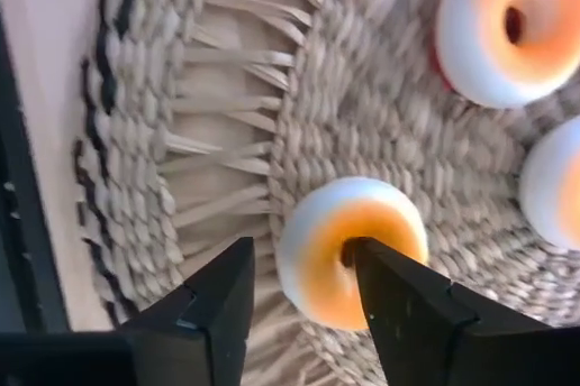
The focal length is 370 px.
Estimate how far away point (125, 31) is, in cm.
10.6
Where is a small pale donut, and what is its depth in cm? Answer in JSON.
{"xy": [359, 207], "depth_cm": 10.8}
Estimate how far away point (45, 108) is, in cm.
10.7
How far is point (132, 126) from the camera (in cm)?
11.1
